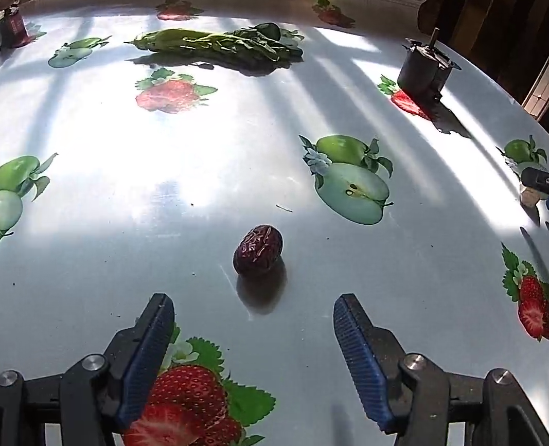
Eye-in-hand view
Comparing how far the table seen at column 205, row 158 and the black motor seen at column 426, row 68 are from the camera, the farther is the black motor.
Looking through the camera, the wrinkled red date seen at column 257, row 250 is about 15.8 cm away.
The extra depth of the desk seen at column 163, row 189 over the surface at column 227, row 354 is 5.1 cm.
